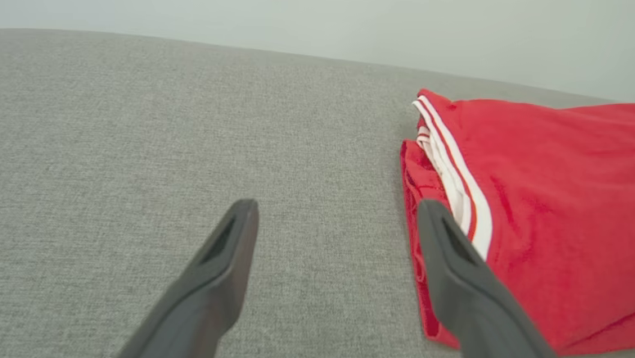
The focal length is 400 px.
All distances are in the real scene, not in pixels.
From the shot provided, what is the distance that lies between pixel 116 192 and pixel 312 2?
39.9 cm

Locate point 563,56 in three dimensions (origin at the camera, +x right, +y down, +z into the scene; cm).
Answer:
(36.1, -17.9, 58.2)

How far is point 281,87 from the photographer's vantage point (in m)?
0.327

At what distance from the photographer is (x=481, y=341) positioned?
0.071 meters

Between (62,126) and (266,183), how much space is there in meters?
0.129

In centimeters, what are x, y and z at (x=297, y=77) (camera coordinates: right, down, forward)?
(-1.7, -8.7, 34.8)

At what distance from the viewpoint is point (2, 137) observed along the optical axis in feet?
0.746

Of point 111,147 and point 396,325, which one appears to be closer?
point 396,325

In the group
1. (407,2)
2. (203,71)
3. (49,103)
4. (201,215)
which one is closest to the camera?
(201,215)

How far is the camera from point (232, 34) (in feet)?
1.744

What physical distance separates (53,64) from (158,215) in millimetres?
185

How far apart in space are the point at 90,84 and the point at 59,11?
0.289 metres

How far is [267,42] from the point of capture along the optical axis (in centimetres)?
54.4

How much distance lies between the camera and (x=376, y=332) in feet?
0.574

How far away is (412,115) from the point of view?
1.059 feet

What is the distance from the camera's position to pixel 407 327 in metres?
0.179

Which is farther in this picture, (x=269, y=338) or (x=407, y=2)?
(x=407, y=2)

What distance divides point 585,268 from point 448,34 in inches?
17.78

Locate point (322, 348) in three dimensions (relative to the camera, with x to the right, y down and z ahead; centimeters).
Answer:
(0.2, 7.1, 16.5)

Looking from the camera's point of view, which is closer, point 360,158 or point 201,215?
point 201,215

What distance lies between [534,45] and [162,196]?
0.569 meters

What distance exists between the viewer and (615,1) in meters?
0.534

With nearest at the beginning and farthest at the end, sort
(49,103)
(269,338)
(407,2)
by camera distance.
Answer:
(269,338) < (49,103) < (407,2)
